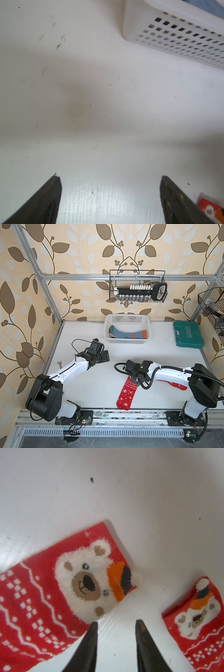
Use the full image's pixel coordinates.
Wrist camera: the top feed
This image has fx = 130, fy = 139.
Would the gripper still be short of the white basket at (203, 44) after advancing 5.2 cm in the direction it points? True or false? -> True.
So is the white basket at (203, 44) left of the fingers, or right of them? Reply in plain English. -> In this image, the white basket at (203, 44) sits on the gripper's right.
